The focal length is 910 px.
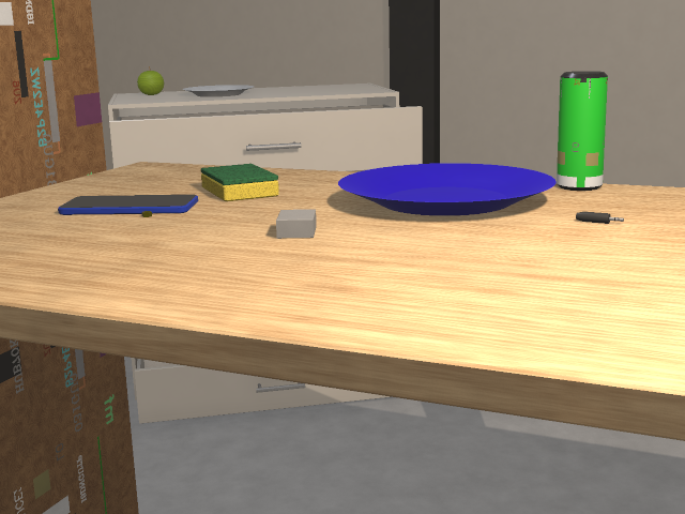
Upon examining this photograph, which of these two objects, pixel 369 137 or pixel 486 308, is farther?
pixel 369 137

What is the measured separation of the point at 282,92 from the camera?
2284 millimetres

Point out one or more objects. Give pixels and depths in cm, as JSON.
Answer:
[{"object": "phone", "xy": [128, 205], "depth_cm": 101.2}, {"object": "sponge", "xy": [240, 182], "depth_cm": 105.6}, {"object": "plug", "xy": [596, 217], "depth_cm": 90.0}, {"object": "plate", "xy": [446, 187], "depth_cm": 108.2}]

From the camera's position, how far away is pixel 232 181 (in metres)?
1.052

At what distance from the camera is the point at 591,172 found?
1.054 meters

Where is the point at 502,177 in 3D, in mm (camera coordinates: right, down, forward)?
(189, -94, 1079)

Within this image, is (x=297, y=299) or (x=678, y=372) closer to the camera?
(x=678, y=372)

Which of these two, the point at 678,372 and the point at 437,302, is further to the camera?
the point at 437,302

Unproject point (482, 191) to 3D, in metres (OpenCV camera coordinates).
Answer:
(0.162, -0.076, 1.057)

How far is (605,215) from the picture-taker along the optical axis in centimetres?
89.6

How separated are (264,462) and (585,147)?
44.96 inches

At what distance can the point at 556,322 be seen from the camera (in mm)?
622

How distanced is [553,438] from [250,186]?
1203 millimetres

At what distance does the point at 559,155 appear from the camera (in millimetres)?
1071

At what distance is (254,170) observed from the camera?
3.637ft

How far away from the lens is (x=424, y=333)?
60.9cm

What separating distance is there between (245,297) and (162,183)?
52.7 cm

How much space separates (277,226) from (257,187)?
20.3 centimetres
